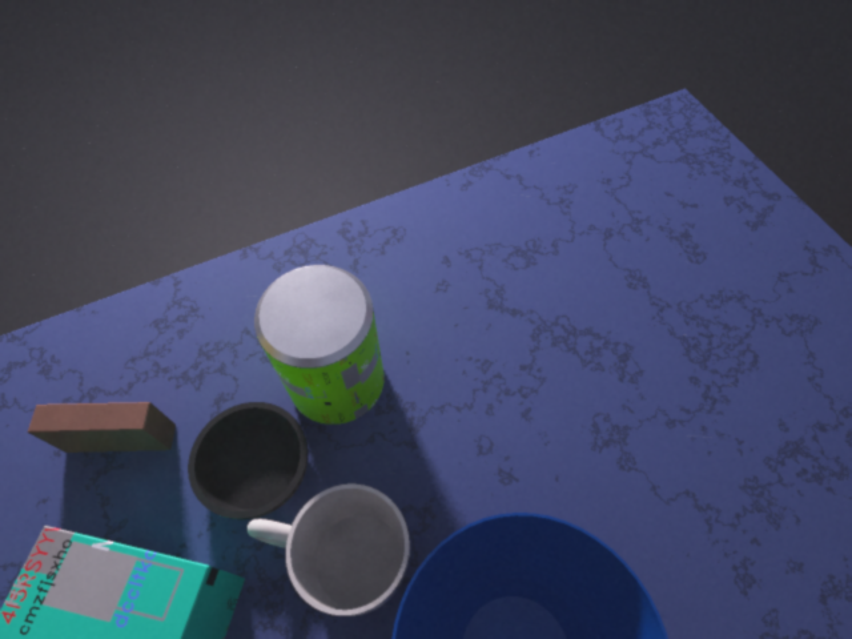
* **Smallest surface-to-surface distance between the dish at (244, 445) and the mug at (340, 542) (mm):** 8 millimeters
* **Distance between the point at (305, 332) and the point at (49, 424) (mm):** 194 millimeters
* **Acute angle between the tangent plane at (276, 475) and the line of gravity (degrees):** 90 deg
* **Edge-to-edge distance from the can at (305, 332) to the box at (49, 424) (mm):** 87 millimeters
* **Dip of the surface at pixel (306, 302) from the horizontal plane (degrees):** 0 deg
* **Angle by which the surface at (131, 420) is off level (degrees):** 0 deg
